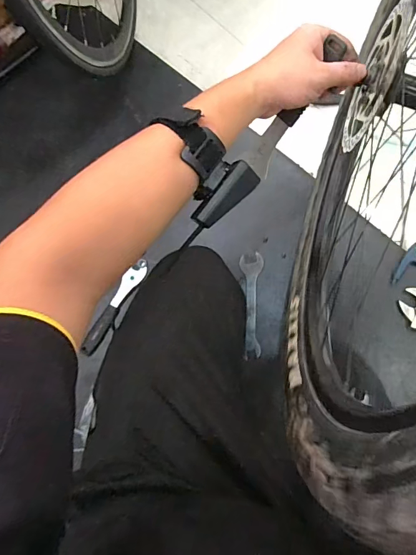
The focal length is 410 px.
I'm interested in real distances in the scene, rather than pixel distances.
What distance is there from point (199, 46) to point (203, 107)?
763mm

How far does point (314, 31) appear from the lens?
34.1 cm

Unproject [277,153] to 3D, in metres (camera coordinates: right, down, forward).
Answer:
(0.155, -0.273, 0.857)

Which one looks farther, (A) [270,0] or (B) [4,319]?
(A) [270,0]

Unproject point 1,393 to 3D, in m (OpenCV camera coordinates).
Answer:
(-0.091, 0.049, 0.213)

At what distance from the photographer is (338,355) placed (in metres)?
0.728

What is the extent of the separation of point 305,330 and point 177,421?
18.5cm

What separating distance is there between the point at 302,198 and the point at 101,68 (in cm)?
47.4

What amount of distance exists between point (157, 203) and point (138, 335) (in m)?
0.302

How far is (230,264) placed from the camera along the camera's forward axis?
0.836 meters

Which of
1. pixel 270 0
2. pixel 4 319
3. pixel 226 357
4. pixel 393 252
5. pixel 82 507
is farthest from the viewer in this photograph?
pixel 270 0

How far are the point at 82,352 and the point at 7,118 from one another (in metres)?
0.594

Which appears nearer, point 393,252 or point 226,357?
point 226,357

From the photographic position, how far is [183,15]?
96.0 centimetres

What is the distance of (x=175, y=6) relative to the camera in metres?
0.963

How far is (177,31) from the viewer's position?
95.5cm

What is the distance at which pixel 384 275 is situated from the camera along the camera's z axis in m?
0.791

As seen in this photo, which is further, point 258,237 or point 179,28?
point 179,28

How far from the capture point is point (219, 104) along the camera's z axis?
32.7 cm

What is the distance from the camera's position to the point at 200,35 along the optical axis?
3.127 feet

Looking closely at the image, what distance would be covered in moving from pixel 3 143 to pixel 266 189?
648 millimetres

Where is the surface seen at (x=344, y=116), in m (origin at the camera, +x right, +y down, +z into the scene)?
(0.240, -0.282, 0.657)

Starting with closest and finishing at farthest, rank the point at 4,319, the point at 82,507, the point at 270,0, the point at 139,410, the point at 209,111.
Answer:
the point at 4,319 < the point at 209,111 < the point at 82,507 < the point at 139,410 < the point at 270,0
